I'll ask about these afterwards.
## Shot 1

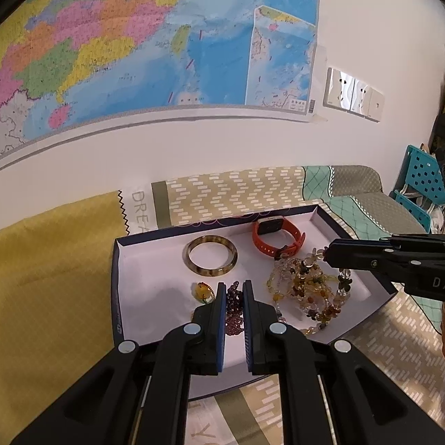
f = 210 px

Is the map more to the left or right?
Left.
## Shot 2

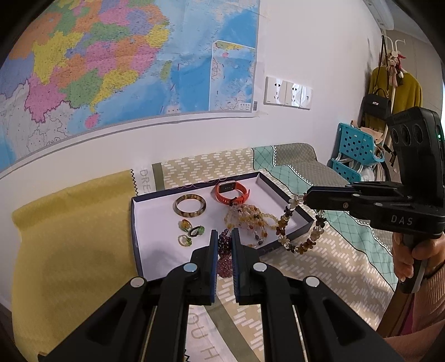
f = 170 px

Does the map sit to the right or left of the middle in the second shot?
Left.
